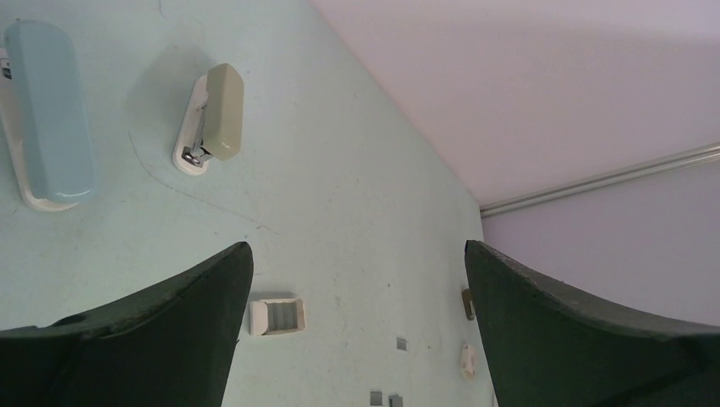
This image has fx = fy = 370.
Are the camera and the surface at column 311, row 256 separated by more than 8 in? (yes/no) yes
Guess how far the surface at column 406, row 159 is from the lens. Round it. 71 cm
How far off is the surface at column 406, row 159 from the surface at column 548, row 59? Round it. 30 cm
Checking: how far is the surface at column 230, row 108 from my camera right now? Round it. 31 cm
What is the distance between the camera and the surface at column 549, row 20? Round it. 57 cm
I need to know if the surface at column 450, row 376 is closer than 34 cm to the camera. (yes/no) no
